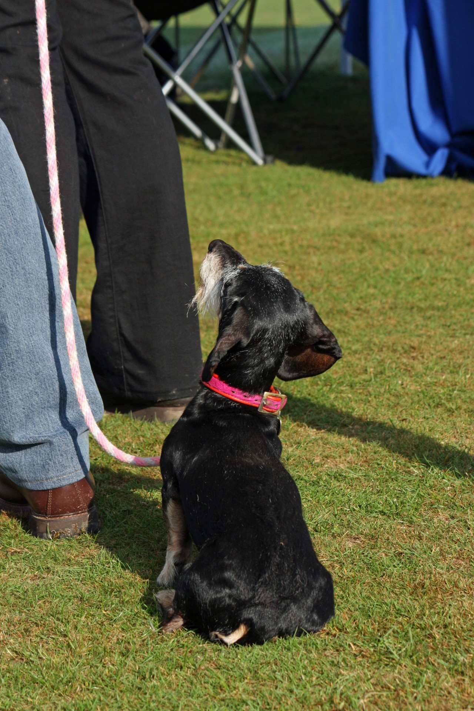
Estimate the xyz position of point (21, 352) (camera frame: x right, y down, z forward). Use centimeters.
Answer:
(-68, -1, 470)

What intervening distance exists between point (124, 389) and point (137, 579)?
83.6 inches

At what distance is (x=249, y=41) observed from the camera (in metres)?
20.5

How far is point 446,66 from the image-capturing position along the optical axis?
554 inches

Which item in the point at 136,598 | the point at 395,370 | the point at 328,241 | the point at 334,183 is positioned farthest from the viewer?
the point at 334,183

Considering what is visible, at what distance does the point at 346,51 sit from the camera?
49.1 ft

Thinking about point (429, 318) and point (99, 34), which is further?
point (429, 318)

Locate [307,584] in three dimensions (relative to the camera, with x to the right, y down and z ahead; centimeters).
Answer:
(19, 61, 395)

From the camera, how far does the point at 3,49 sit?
17.1 feet

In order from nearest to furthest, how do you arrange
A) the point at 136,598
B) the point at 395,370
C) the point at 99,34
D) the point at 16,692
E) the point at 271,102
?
the point at 16,692 → the point at 136,598 → the point at 99,34 → the point at 395,370 → the point at 271,102

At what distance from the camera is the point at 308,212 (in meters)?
13.0

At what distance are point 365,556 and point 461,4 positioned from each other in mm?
9813

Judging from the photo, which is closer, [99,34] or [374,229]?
[99,34]

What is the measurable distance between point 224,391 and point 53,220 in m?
0.79

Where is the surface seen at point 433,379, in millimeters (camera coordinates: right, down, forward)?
(965, 118, 7301)

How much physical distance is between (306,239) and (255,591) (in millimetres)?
7939

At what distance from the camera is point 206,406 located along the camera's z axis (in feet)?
15.2

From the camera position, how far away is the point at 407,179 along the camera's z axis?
14992 mm

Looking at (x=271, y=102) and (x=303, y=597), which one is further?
(x=271, y=102)

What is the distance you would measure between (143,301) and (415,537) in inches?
76.3

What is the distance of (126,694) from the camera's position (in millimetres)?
3721

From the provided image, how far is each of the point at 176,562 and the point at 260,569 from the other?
2.44 ft

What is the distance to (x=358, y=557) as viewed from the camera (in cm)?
477
